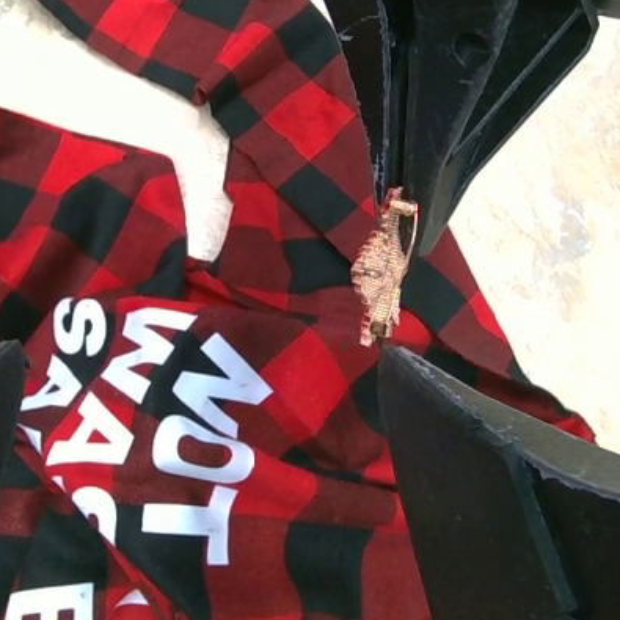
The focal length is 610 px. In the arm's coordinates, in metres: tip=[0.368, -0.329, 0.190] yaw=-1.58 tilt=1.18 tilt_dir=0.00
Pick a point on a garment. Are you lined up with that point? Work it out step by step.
Garment: at (200, 473)
Going straight down, the gripper lands at: (215, 405)
Offset right in the picture: about -0.005 m
Offset up in the picture: about -0.026 m
Picture right, in the arm's axes = (cos(yaw), sin(yaw)) = (cos(-1.58), sin(-1.58)) = (-0.009, -1.000)
Picture up, in the arm's axes = (-sin(yaw), cos(yaw)) = (1.000, -0.009)
Move = offset right * picture right + offset up * picture up = -0.005 * (-0.009, -1.000) + (-0.026) * (1.000, -0.009) = (-0.026, 0.005) m
Goal = tip + move = (0.368, -0.329) + (-0.026, 0.005) = (0.342, -0.324) m
Distance to move = sqrt((-0.026)^2 + 0.005^2) = 0.026 m
Lined up (within 0.02 m)? 0.026 >= 0.02, so no
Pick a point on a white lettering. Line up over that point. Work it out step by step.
White lettering: at (207, 521)
Going straight down, the gripper lands at: (215, 405)
Offset right in the picture: about -0.003 m
Offset up in the picture: about -0.043 m
Picture right, in the arm's axes = (cos(yaw), sin(yaw)) = (cos(-1.58), sin(-1.58)) = (-0.009, -1.000)
Picture up, in the arm's axes = (-sin(yaw), cos(yaw)) = (1.000, -0.009)
Move = offset right * picture right + offset up * picture up = -0.003 * (-0.009, -1.000) + (-0.043) * (1.000, -0.009) = (-0.043, 0.003) m
Goal = tip + move = (0.368, -0.329) + (-0.043, 0.003) = (0.325, -0.326) m
Distance to move = sqrt((-0.043)^2 + 0.003^2) = 0.043 m
Already lined up (within 0.02 m)? 0.043 >= 0.02, so no
